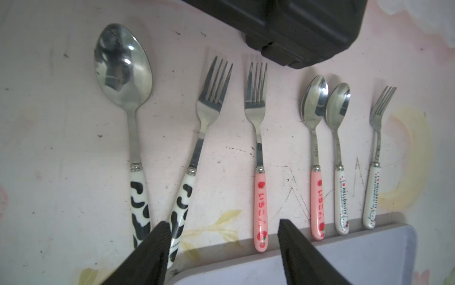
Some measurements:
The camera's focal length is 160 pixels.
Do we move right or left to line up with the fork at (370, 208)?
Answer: right
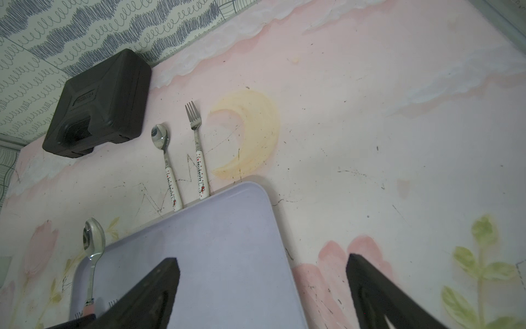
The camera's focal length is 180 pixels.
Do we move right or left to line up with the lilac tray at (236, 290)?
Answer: left
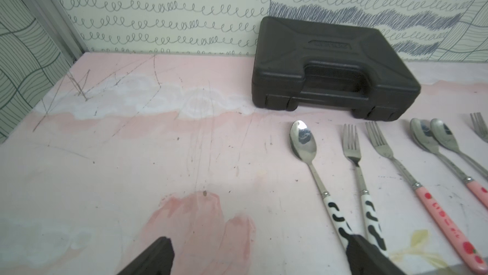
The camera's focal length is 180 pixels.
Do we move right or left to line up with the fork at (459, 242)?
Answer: right
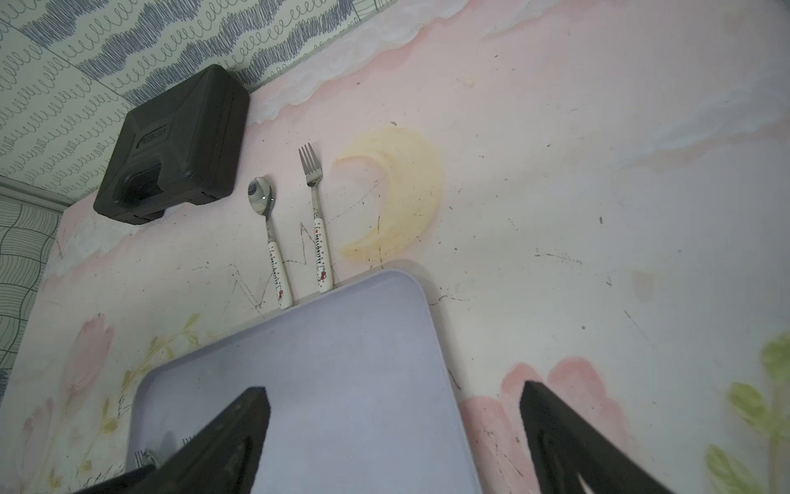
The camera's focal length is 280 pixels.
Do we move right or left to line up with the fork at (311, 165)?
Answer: left
